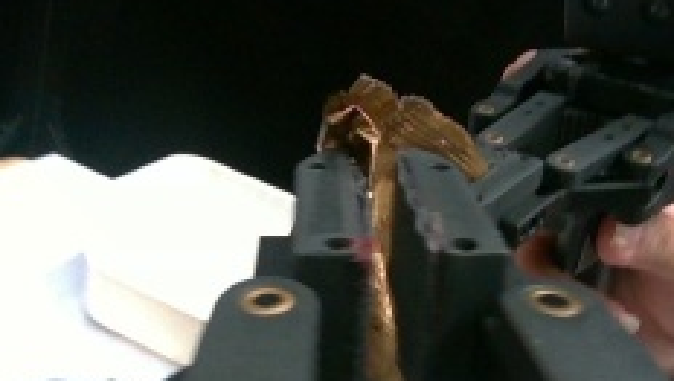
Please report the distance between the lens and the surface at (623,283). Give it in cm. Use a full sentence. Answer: The depth at the surface at (623,283) is 25.8 centimeters.
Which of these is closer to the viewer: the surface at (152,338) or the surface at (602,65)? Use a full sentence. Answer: Of the surface at (152,338) and the surface at (602,65), the one in front from the camera's view is the surface at (602,65).
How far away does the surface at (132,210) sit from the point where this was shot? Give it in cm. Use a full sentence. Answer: The distance between the camera and the surface at (132,210) comes out to 44.8 centimeters.
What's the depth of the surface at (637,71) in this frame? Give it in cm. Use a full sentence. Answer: Seen from the camera, the surface at (637,71) lies at a depth of 22.2 centimeters.
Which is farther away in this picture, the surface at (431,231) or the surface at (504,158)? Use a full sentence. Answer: Measured from the camera, the farther of the surface at (431,231) and the surface at (504,158) is the surface at (504,158).
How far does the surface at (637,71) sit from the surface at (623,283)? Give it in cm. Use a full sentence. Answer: Measured in 3D, the distance from the surface at (623,283) to the surface at (637,71) is 8.7 centimeters.
